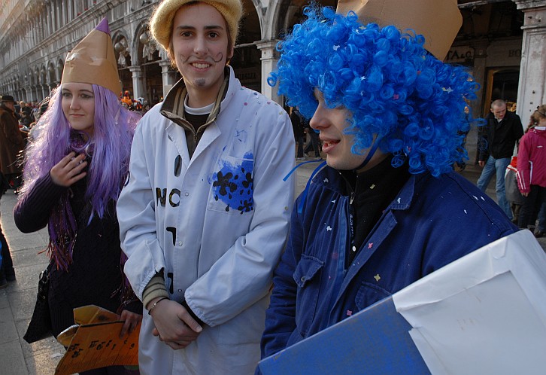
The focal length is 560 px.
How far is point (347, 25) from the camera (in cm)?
132.6
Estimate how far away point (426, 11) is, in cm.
129.3
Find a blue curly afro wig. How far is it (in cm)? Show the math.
Position in the image: (379, 87)
Edges: (287, 36), (463, 135)
Size in pixels = √((463 − 287)² + (135 − 36)²) = 202 px
Real size ≈ 47.1 cm
Depth = focal length × real size / size in pixels = 560 × 47.1 / 202 = 130.6 cm
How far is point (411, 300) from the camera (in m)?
0.988
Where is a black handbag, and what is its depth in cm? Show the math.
Position in the image: (40, 312)
Edges: (36, 340), (48, 265)
Size in pixels = √((48 − 36)² + (340 − 265)²) = 76 px
Real size ≈ 26.6 cm
Depth = focal length × real size / size in pixels = 560 × 26.6 / 76 = 196.0 cm
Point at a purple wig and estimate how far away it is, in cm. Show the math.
Position in the image: (99, 167)
Edges: (53, 257), (102, 87)
Size in pixels = √((102 − 53)² + (257 − 87)²) = 177 px
Real size ≈ 62.8 cm
Depth = focal length × real size / size in pixels = 560 × 62.8 / 177 = 198.7 cm
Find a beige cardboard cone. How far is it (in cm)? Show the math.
Position in the image: (93, 60)
Edges: (91, 83), (103, 18)
Size in pixels = √((103 − 91)² + (83 − 18)²) = 66 px
Real size ≈ 24.2 cm
Depth = focal length × real size / size in pixels = 560 × 24.2 / 66 = 205.3 cm
